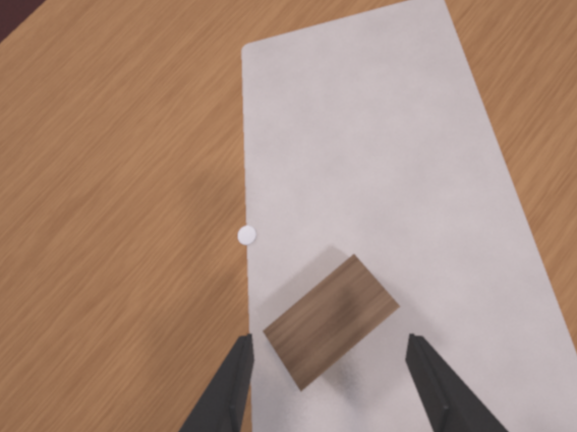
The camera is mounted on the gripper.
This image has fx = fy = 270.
camera depth of the block located at (329, 321): 19.3 cm
depth of the spot at pixel (45, 81): 45.2 cm
the spot at pixel (71, 208) camera distance: 36.1 cm
the spot at pixel (376, 41)/the spot at pixel (487, 208) closer to camera: the spot at pixel (487, 208)
more distant of the spot at pixel (518, 229) / the spot at pixel (340, 44): the spot at pixel (340, 44)
